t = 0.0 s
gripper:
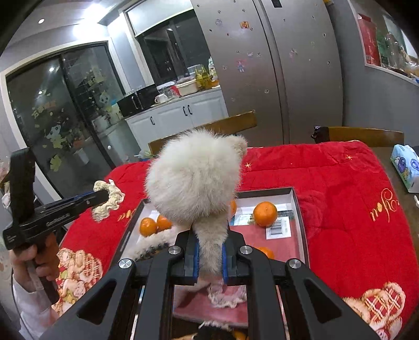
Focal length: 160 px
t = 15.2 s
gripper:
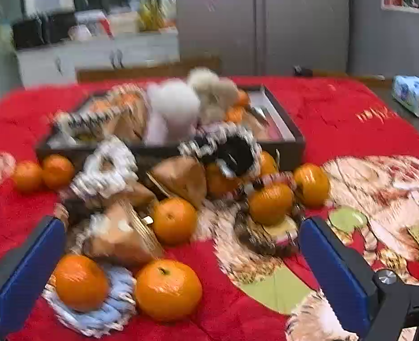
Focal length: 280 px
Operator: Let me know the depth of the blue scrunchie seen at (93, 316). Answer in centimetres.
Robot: About 15 cm
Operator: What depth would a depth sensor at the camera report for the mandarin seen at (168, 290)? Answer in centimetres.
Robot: About 15 cm
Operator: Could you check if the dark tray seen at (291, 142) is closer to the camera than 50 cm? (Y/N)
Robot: Y
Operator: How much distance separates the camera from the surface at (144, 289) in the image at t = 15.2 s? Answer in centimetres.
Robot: About 15 cm
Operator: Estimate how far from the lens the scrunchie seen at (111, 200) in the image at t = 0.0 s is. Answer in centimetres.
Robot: About 18 cm
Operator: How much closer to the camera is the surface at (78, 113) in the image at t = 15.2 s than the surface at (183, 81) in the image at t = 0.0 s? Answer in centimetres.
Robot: 113 cm
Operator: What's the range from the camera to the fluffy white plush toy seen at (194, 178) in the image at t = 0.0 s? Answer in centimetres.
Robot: About 8 cm
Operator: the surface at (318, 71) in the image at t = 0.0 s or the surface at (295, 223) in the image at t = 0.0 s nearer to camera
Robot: The surface at (295, 223) in the image at t = 0.0 s
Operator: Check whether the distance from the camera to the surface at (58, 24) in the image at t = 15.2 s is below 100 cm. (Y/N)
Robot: N
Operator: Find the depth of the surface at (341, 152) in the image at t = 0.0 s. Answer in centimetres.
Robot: About 31 cm
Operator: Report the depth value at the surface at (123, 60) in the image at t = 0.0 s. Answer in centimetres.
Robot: About 157 cm
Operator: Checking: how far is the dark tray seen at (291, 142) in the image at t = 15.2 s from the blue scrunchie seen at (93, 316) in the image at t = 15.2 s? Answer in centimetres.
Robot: About 24 cm
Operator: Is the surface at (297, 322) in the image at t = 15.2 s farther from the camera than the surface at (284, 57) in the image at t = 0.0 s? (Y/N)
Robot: N
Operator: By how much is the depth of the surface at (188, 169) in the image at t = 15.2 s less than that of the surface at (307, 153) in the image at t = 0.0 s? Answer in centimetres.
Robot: 11 cm
